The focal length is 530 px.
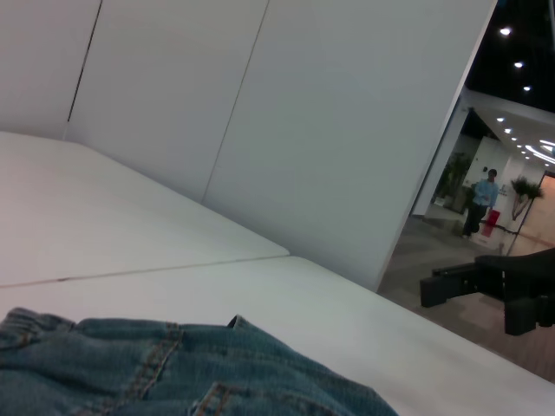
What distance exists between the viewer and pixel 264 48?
1026 mm

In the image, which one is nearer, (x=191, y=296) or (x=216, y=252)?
(x=191, y=296)

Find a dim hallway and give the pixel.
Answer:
[486,217]

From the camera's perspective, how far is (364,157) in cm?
93.3

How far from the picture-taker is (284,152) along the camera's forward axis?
100.1cm

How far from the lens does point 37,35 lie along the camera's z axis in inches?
41.92

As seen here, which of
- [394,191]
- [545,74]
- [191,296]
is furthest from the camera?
[545,74]

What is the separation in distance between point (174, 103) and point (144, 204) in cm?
31.9

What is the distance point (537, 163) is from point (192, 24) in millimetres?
4683

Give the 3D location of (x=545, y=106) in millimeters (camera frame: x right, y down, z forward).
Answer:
(2558, -981, 4983)

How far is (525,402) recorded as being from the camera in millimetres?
625

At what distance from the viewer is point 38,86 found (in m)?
1.11

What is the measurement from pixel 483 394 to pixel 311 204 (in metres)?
0.46

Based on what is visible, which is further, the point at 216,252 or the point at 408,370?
the point at 216,252

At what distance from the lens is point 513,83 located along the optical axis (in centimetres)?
509.4

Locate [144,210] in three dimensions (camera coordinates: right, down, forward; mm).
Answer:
(-204, -1, 849)

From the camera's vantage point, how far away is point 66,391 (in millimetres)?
337

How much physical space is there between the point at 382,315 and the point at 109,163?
666mm
